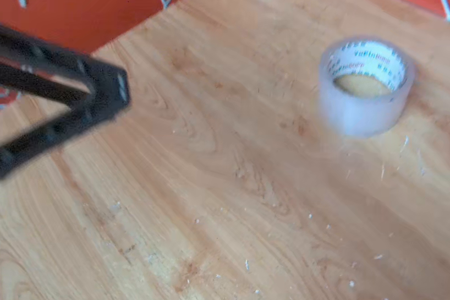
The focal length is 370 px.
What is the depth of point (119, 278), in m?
0.323
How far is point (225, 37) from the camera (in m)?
0.501
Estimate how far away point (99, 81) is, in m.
0.144
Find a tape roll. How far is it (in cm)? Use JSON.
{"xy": [362, 55], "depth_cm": 40.9}
